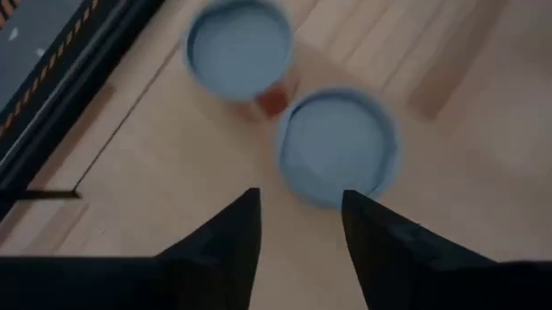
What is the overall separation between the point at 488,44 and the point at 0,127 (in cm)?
44.9

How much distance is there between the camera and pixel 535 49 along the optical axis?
234 mm

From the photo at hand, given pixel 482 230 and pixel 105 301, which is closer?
pixel 105 301

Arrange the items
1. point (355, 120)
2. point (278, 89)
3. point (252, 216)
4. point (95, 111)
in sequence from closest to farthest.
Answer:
1. point (252, 216)
2. point (355, 120)
3. point (278, 89)
4. point (95, 111)

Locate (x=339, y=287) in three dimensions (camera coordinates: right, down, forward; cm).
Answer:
(4.3, 8.9, 19.4)

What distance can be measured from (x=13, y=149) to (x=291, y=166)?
0.916 feet

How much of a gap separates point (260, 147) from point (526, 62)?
23.0 cm

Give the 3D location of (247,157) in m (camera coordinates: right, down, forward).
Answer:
(-0.020, 0.002, 0.212)

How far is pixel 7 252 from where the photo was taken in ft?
0.906

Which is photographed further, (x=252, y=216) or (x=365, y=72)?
(x=365, y=72)

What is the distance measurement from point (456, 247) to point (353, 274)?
0.467 ft

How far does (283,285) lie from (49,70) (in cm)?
29.1

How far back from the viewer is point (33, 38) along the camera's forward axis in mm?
291

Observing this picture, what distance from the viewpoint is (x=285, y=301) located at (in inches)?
7.76

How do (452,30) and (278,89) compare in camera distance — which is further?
(452,30)

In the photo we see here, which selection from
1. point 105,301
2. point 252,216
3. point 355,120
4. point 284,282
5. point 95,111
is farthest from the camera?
point 95,111

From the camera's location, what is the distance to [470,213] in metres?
0.187

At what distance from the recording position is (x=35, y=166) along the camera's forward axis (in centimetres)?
27.8

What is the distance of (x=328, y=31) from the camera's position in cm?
25.9

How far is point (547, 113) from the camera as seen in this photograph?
227 millimetres

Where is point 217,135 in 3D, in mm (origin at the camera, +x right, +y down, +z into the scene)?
(-44, -15, 217)

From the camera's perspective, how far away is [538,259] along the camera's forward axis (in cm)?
17.8

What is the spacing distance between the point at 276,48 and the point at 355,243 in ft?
0.377
